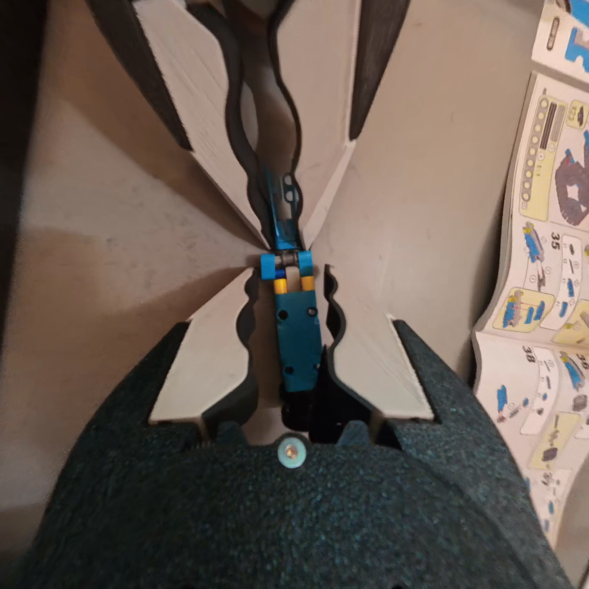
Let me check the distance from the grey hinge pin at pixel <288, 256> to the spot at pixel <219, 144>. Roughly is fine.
roughly 6 centimetres
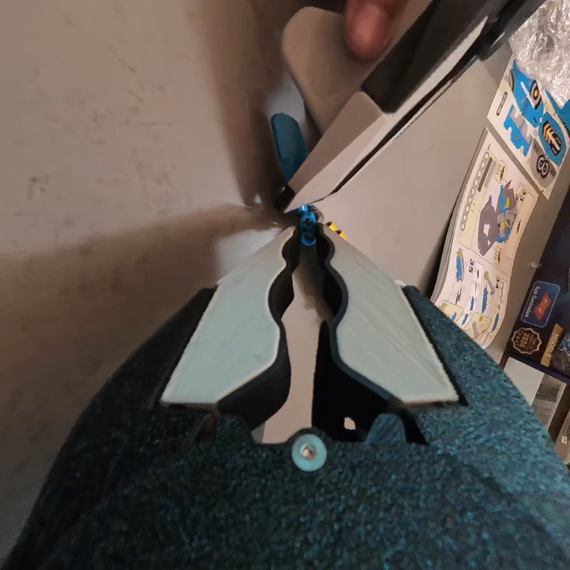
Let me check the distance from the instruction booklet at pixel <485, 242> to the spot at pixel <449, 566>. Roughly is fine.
roughly 29 centimetres
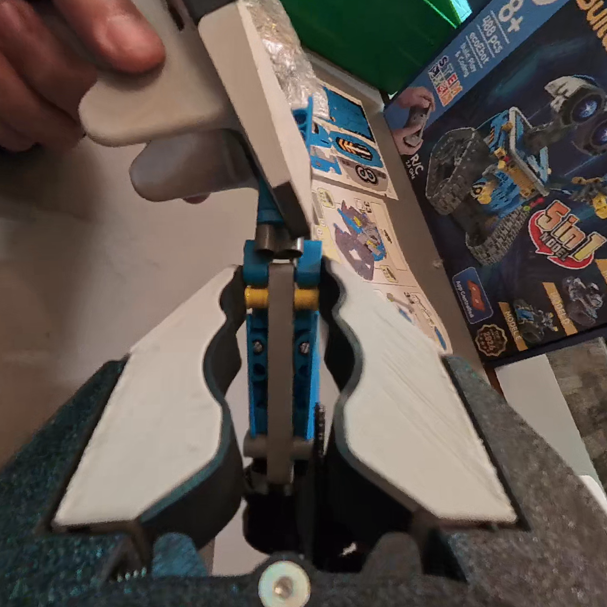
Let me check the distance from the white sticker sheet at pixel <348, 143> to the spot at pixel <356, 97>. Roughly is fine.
roughly 9 centimetres
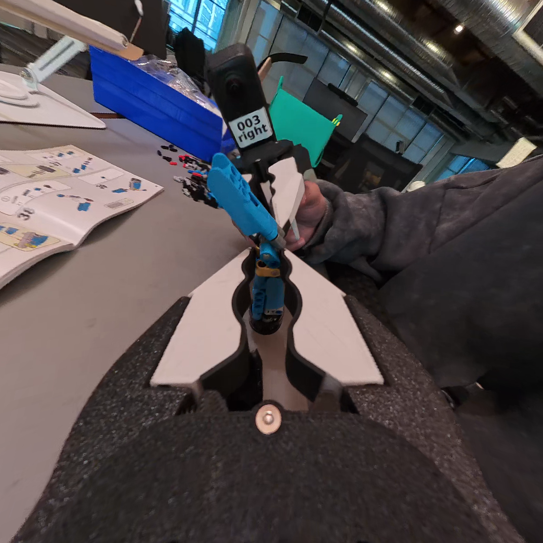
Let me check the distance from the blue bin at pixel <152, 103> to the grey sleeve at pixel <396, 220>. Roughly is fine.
roughly 54 centimetres
